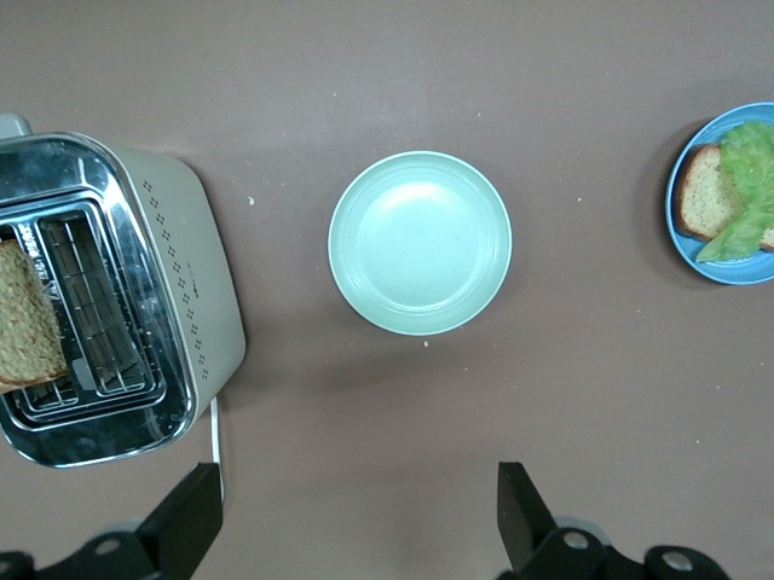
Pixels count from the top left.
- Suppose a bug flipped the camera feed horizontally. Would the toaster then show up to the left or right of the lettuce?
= right
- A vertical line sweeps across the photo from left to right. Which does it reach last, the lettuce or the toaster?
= the lettuce
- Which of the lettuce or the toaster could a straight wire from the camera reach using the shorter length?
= the toaster
